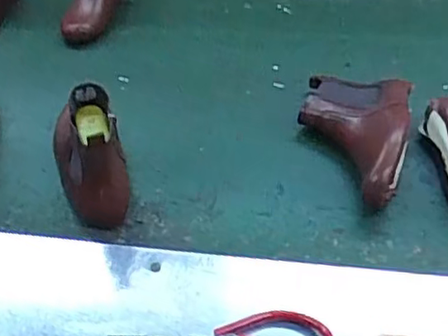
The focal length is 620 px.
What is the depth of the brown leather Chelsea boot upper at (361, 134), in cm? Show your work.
Endpoints: (373, 82), (373, 210)
Physical span ≈ 17.1 cm
Span in the image = 210 − 82 = 128 px
Depth = focal length × physical span / span in the image = 620 × 17.1 / 128 = 82.8 cm
